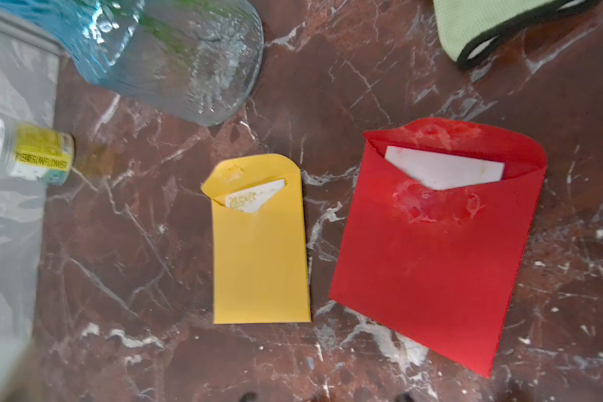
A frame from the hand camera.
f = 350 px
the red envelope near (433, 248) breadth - 10.8cm
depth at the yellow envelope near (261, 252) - 29.5cm
